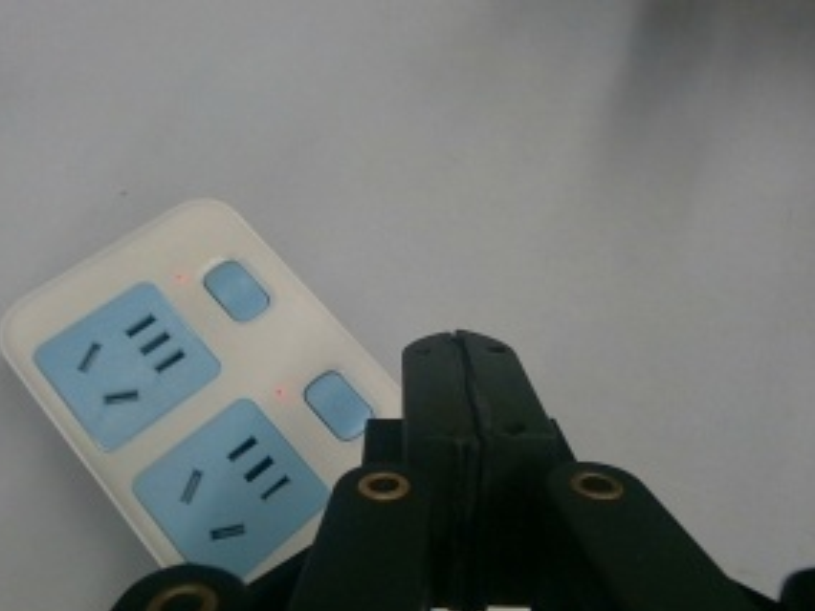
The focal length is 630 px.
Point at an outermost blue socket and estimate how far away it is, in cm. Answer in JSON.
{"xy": [127, 362], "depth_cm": 15.5}
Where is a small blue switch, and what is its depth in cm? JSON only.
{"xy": [233, 285], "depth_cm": 16.8}
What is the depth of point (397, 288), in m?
0.208
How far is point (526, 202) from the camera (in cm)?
22.9
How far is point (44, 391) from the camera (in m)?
0.150
